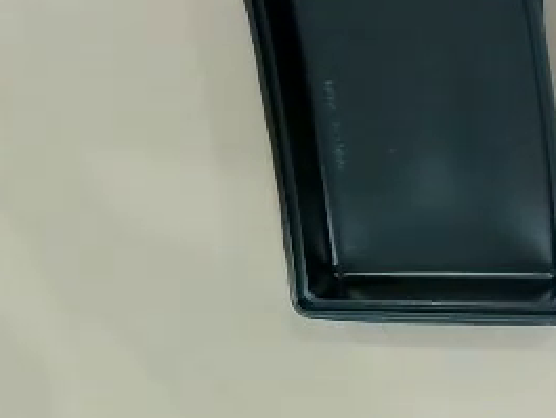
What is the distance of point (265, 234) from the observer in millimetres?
411

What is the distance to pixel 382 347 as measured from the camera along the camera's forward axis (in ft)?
1.285

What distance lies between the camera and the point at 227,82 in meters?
0.401

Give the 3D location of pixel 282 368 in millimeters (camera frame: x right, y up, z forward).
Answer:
(3, -91, 426)

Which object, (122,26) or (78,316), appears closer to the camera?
(122,26)

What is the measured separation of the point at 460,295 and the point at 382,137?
8.4 cm

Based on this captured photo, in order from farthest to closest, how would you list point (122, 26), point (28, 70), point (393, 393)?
point (28, 70)
point (122, 26)
point (393, 393)

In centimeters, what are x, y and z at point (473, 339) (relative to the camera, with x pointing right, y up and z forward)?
(9.9, -6.3, 36.7)

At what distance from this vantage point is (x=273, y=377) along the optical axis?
431 mm

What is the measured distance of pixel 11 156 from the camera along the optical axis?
0.493 m

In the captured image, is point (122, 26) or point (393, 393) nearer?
point (393, 393)

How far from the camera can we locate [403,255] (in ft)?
1.223

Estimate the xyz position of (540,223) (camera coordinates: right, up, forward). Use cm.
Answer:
(12.2, -0.4, 33.6)

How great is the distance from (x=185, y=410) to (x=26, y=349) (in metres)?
0.147

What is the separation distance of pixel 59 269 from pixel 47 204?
0.151 feet

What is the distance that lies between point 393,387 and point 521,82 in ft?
0.566

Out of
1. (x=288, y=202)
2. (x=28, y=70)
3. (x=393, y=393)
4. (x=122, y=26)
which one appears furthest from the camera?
(x=28, y=70)

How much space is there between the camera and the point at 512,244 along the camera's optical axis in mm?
345

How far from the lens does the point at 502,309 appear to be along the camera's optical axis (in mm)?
324

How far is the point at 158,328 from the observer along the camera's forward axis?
464 mm

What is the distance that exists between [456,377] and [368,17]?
7.22 inches

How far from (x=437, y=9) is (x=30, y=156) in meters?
0.286
